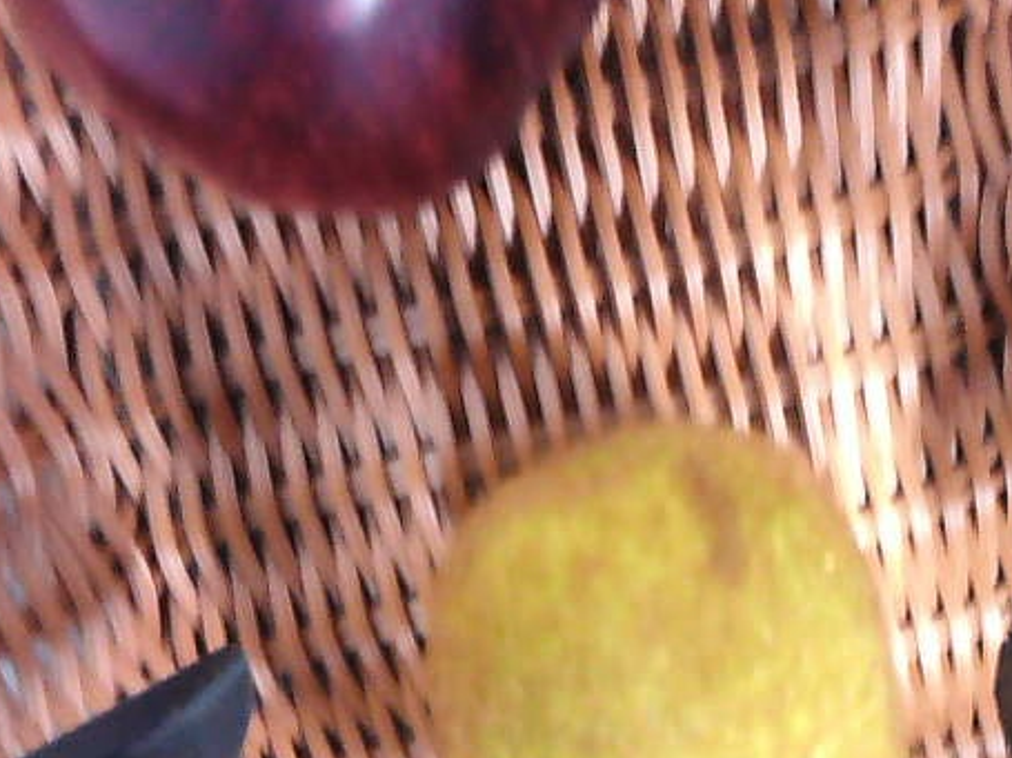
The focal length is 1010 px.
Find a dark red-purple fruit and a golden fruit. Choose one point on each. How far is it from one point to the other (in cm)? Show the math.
Dark red-purple fruit: at (301, 25), depth ≈ 8.5 cm
Golden fruit: at (666, 692), depth ≈ 10.7 cm
Difference in the image plane ≈ 6.9 cm
Depth difference = 10.7 − 8.5 = 2.2 cm
Total distance = √(difference in the image plane² + depth difference²) = √(6.9² + 2.2²) = 7.2 cm
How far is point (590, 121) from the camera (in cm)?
14.3
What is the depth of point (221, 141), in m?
0.092
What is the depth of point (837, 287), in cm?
14.8
